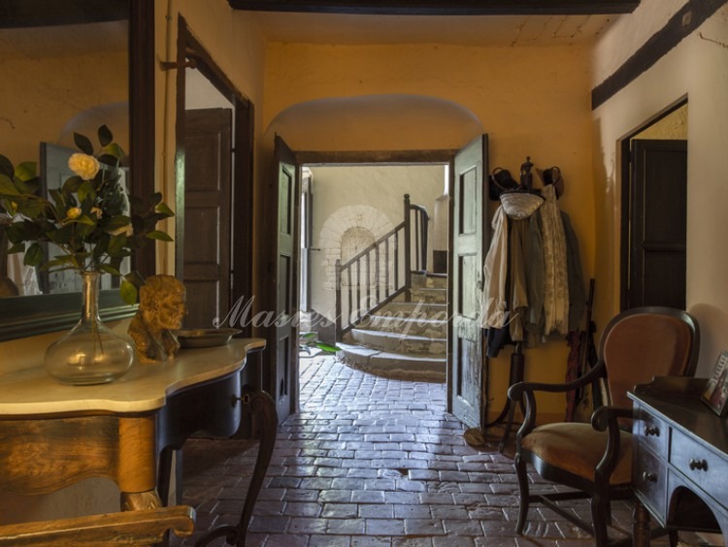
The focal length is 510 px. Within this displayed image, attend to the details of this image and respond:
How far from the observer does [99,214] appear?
1.34m

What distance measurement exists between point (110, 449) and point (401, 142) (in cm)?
367

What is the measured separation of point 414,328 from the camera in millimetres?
6953

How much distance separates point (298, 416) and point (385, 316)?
11.1ft

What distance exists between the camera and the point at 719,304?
2279mm

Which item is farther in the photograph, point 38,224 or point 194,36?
point 194,36

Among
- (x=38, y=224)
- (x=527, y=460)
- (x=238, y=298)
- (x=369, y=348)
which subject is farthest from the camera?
(x=369, y=348)

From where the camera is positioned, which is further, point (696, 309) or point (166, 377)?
point (696, 309)

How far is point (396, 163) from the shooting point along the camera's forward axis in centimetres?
437

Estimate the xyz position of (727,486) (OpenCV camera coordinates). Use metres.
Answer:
(0.86, 0.50, 1.21)

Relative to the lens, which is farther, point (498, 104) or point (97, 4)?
point (498, 104)

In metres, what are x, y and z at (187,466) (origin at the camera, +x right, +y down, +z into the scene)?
(-1.11, 1.22, 3.21)

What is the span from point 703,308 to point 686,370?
1.43 ft

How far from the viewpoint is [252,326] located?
382 centimetres

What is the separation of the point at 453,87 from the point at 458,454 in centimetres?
280

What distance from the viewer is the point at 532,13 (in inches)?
130

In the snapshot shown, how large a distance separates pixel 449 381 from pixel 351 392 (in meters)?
1.20

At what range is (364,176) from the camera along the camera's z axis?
9.65m

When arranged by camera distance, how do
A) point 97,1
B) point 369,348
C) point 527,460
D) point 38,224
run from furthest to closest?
1. point 369,348
2. point 527,460
3. point 97,1
4. point 38,224

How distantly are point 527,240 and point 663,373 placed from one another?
157cm

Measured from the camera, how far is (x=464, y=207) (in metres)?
4.21

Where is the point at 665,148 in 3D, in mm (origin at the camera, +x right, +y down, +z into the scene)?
(2027, -839, 3422)

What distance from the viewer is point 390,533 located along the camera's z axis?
2.39 metres
